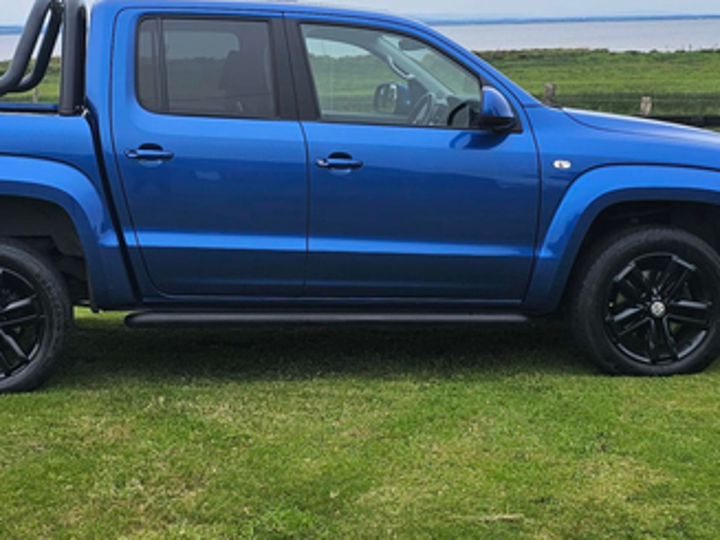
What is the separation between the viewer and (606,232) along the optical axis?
578cm

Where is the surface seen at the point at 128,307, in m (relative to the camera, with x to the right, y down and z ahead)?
(-1.15, 0.19, 5.23)

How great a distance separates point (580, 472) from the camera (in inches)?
167

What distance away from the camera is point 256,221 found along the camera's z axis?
5131 mm

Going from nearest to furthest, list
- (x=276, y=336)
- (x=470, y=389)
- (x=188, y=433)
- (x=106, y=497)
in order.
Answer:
(x=106, y=497)
(x=188, y=433)
(x=470, y=389)
(x=276, y=336)

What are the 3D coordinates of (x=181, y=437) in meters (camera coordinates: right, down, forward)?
(-0.75, 0.70, 4.46)

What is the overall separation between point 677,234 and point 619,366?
2.39 ft

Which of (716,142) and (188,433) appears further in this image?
(716,142)

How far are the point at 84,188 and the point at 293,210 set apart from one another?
1.01 metres

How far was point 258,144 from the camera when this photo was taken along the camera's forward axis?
507 cm

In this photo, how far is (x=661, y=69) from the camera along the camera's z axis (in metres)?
52.4

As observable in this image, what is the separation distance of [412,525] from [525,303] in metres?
2.10

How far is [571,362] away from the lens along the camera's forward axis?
5.93 meters

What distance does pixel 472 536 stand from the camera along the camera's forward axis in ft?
11.9

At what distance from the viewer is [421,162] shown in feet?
17.2

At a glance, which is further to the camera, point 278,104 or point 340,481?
point 278,104

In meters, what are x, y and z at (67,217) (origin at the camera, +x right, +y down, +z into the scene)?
(-1.44, -0.26, 5.10)

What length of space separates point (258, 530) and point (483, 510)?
0.81 metres

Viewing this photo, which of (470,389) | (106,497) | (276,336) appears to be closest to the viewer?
(106,497)

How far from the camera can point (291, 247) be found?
204 inches

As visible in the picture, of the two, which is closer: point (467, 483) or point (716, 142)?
point (467, 483)

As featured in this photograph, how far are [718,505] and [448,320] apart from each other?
174 centimetres

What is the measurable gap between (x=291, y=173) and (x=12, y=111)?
60.0 inches
